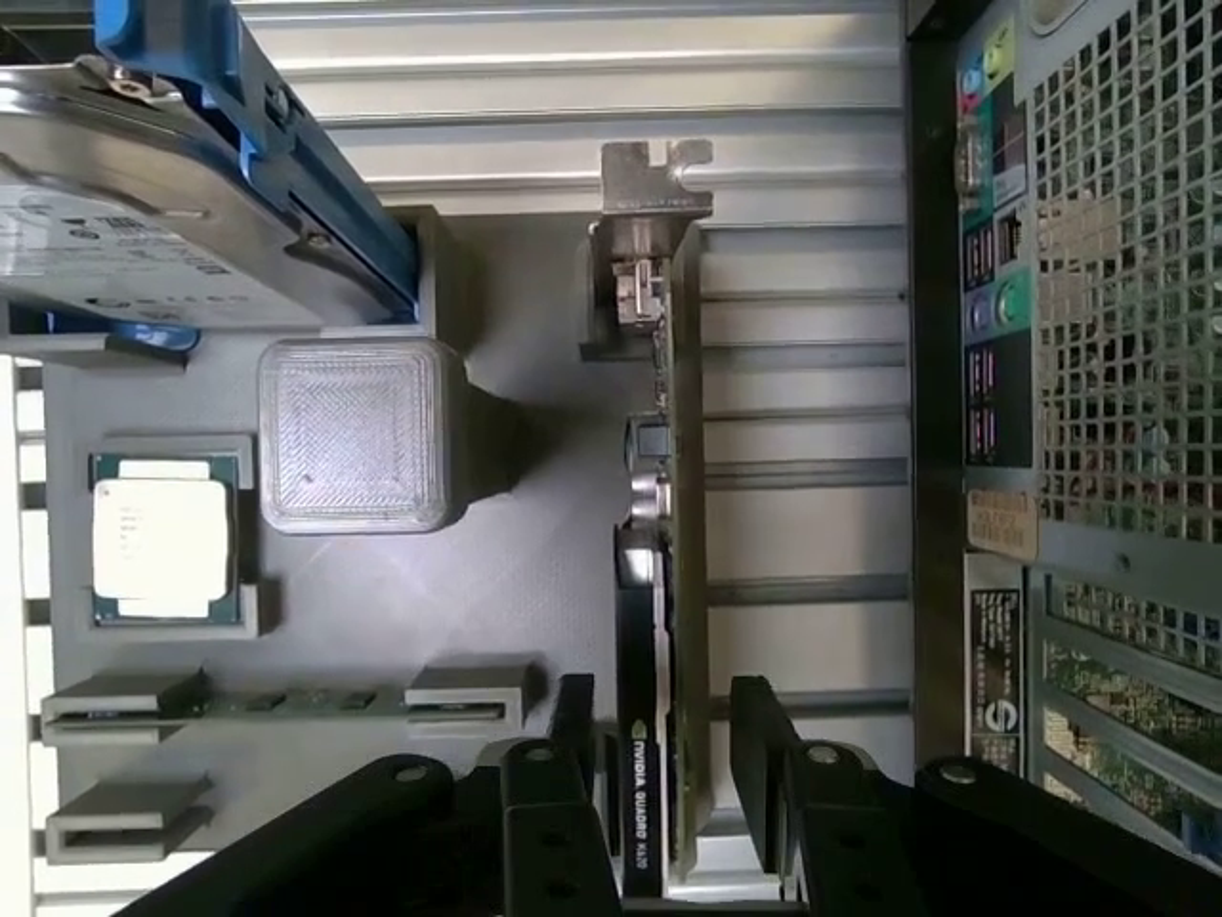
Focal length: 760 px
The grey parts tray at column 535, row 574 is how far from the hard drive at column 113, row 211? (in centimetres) approx. 15.3 cm
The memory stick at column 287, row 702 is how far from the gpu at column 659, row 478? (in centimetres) approx. 15.2 cm
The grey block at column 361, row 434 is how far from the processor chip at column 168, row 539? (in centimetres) approx. 16.2 cm
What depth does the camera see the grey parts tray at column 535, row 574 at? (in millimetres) approx. 248 mm
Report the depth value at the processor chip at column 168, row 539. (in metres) approx. 0.232 m
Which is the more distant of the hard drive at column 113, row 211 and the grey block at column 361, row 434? the hard drive
